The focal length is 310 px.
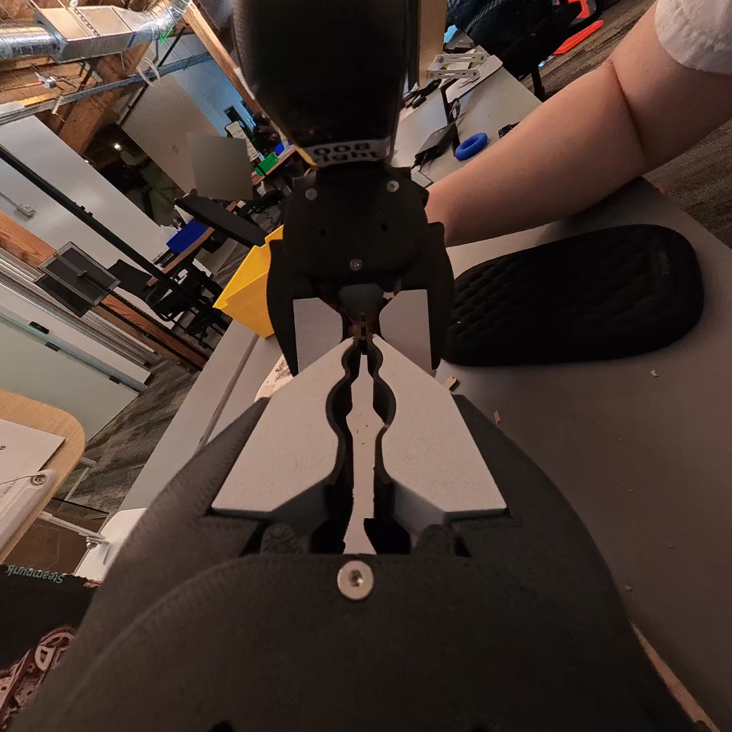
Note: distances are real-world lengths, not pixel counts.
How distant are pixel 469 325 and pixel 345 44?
226 mm

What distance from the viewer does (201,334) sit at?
317.0 centimetres

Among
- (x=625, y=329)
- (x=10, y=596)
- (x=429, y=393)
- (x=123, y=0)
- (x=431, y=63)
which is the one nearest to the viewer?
(x=429, y=393)

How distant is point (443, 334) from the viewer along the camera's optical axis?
6.02 inches

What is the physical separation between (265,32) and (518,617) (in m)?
0.127

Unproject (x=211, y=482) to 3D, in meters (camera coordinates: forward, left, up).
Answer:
(0.070, 0.035, -0.027)

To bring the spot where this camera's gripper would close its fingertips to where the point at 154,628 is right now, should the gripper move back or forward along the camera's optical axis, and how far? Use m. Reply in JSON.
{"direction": "back", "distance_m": 0.108}

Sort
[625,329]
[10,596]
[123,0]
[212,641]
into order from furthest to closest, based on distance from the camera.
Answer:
[123,0] > [10,596] > [625,329] > [212,641]

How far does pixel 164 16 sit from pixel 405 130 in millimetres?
5711

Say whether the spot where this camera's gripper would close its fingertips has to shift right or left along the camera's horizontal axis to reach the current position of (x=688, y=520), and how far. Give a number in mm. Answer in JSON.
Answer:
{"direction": "right", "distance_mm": 151}

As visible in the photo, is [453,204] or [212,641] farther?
[453,204]

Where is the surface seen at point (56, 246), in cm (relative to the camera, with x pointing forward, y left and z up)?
(385.6, 388.9, 150.1)

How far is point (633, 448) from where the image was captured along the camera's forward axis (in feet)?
0.561

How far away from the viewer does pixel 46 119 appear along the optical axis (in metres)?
4.614

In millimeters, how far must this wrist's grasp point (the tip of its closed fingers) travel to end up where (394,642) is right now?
122

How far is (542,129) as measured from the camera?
0.255m

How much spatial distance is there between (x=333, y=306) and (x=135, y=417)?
4001mm

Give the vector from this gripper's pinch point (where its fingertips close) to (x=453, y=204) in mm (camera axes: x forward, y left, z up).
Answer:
(114, -76, 126)

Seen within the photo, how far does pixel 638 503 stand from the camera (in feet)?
0.512

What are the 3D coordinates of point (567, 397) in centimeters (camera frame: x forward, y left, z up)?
(20.7, -13.6, -2.1)

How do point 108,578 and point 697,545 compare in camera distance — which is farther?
point 697,545

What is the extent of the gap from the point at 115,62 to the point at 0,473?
24.444 feet

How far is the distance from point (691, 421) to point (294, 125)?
0.233m

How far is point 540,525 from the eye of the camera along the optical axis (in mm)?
61

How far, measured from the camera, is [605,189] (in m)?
0.277

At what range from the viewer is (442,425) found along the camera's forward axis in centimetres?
8.5

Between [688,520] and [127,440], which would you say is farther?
[127,440]
